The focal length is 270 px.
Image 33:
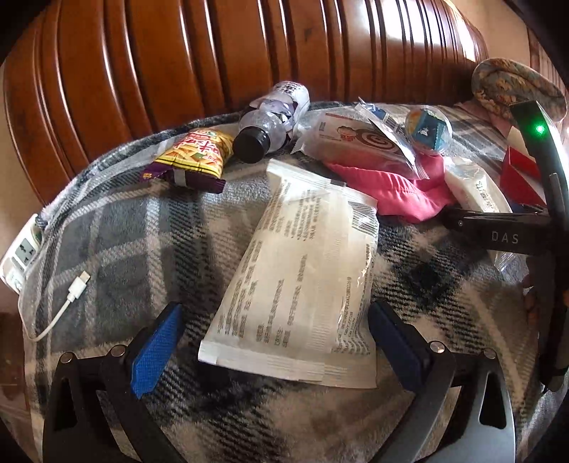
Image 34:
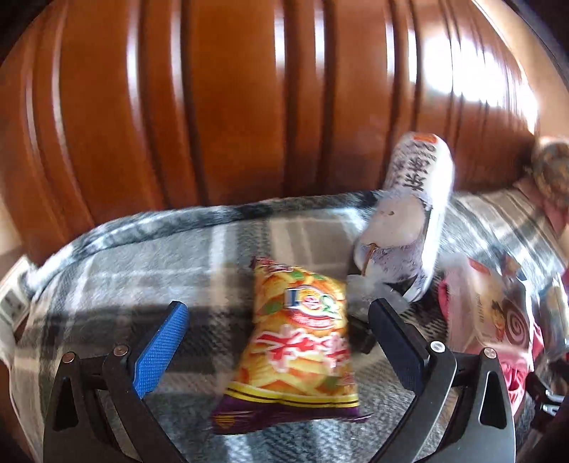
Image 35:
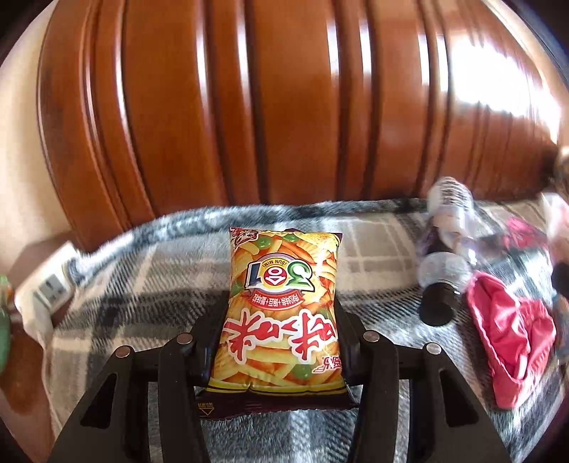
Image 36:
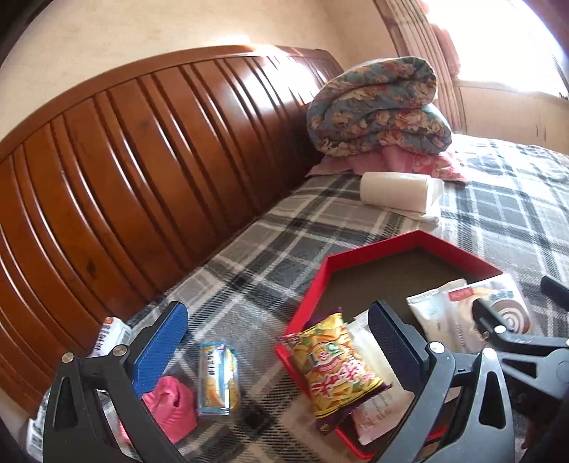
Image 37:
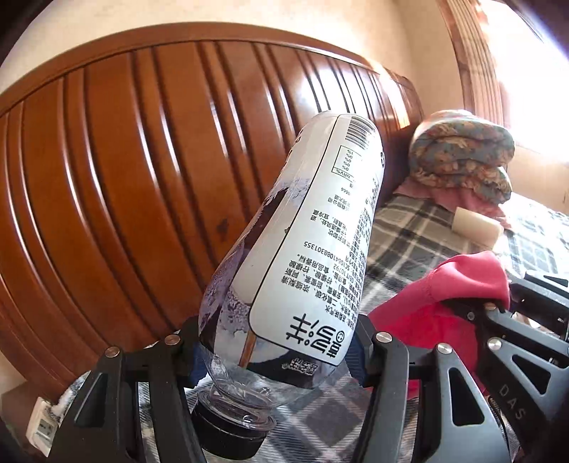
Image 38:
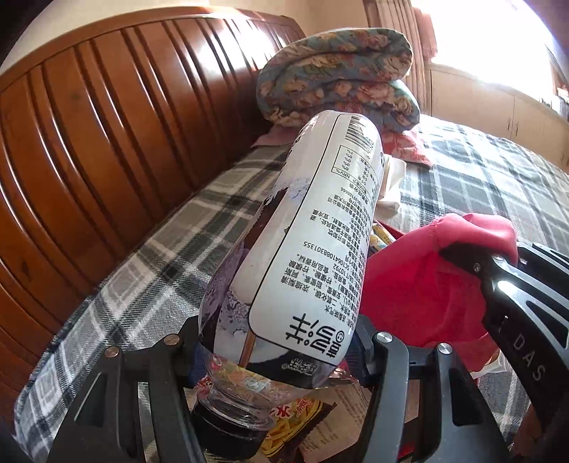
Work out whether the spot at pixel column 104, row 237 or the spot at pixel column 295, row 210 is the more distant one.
The spot at pixel column 104, row 237

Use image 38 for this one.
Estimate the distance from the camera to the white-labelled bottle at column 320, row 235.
Approximately 7.5 cm

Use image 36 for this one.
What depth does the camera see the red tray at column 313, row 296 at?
Approximately 29.7 cm

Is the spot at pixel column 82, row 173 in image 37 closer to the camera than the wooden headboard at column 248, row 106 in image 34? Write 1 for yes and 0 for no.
0

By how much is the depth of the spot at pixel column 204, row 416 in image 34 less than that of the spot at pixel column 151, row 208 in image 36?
37.2 cm

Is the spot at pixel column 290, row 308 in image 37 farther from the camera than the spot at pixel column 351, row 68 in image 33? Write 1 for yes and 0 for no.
0

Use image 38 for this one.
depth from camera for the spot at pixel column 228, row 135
Approximately 55.7 cm

